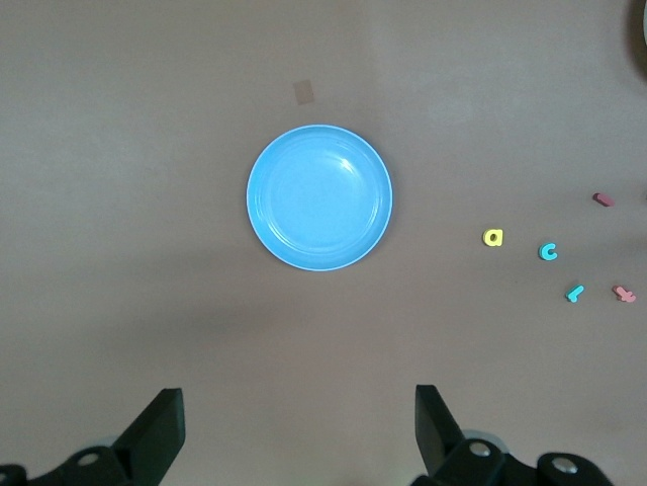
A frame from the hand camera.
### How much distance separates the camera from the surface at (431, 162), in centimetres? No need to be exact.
54

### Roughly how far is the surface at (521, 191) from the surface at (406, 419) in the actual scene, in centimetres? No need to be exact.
39

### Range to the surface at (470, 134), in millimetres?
537

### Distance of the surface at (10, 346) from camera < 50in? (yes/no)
yes

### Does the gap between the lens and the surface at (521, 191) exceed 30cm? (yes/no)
yes

